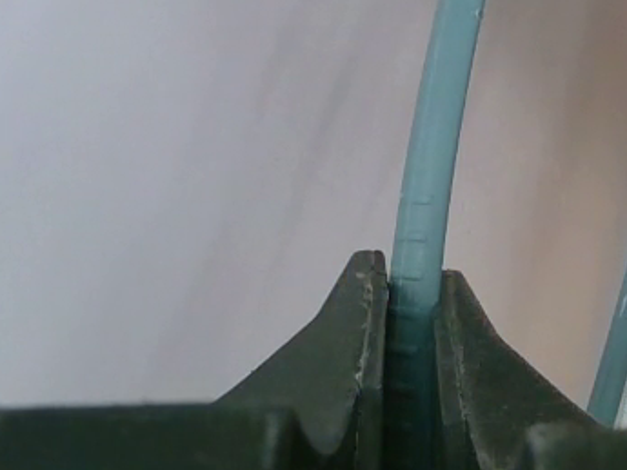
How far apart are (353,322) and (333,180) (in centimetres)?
32.0

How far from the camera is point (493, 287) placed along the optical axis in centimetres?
52.9

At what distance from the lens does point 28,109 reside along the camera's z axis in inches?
12.56

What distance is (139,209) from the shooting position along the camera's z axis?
35.2 centimetres

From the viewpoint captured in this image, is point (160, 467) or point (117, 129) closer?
point (160, 467)

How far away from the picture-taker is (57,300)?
331 millimetres

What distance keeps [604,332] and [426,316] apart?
560 mm

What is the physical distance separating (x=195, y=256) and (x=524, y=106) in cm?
28.6

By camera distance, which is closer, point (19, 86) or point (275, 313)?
point (19, 86)

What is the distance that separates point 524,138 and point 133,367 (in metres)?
0.322

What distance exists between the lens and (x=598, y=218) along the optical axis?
61.8cm

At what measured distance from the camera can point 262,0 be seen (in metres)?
0.388

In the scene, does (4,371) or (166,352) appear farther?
(166,352)

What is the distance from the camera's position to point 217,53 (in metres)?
0.373

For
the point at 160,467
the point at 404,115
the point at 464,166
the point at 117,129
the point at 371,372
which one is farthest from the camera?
the point at 464,166

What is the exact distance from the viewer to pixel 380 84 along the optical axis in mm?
447

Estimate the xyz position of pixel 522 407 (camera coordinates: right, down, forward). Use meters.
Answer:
(0.022, 0.018, 0.080)

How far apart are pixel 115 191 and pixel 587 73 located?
410 mm

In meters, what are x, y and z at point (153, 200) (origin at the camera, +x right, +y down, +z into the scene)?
(-0.069, -0.016, 0.357)

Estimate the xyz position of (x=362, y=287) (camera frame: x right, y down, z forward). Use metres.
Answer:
(0.008, 0.008, 0.124)

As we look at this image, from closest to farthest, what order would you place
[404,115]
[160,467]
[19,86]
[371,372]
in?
1. [160,467]
2. [371,372]
3. [19,86]
4. [404,115]

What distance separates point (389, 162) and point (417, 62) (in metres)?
0.066

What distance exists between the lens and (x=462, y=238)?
50.5 centimetres
